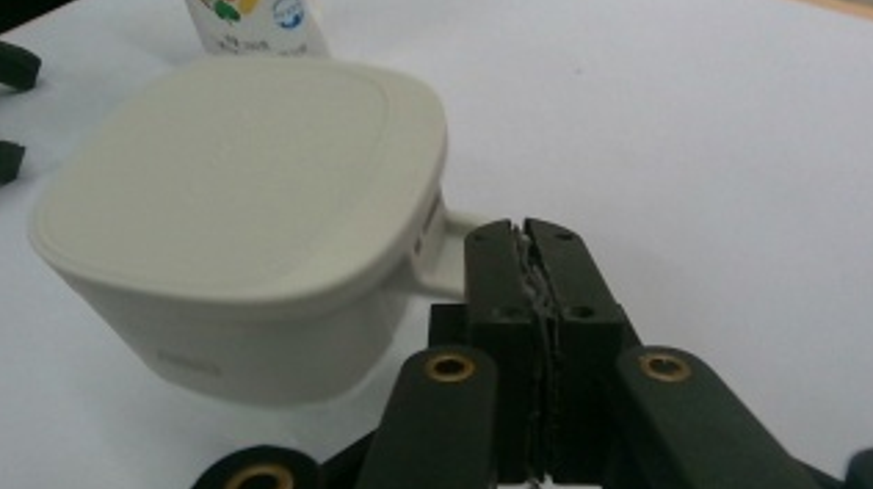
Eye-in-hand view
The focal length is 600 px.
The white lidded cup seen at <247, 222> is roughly 4 inches across.
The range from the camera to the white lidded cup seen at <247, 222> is 5 inches.
